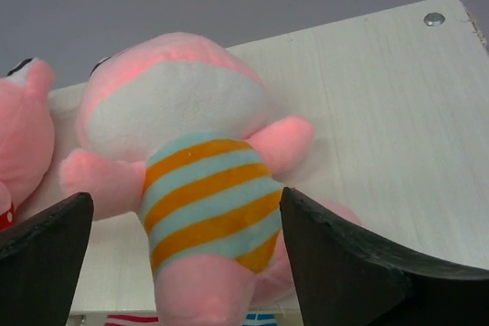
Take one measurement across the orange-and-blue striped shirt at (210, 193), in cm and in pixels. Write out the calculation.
Physical size ≈ 5.6 cm
Edge pixels: (207, 134), (213, 253)
Size in pixels = √((213 − 207)² + (253 − 134)²) = 119 px
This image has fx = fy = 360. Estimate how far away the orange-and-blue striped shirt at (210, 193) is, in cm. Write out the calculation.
Distance from the camera = focal length × physical size ÷ size in pixels = 360 × 5.6 ÷ 119 = 16.9 cm
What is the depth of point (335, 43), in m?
0.257
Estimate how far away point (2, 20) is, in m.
0.566
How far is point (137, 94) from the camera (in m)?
0.177
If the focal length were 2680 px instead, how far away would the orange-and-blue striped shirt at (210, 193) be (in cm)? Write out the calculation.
Distance from the camera = focal length × physical size ÷ size in pixels = 2680 × 5.6 ÷ 119 = 126.1 cm
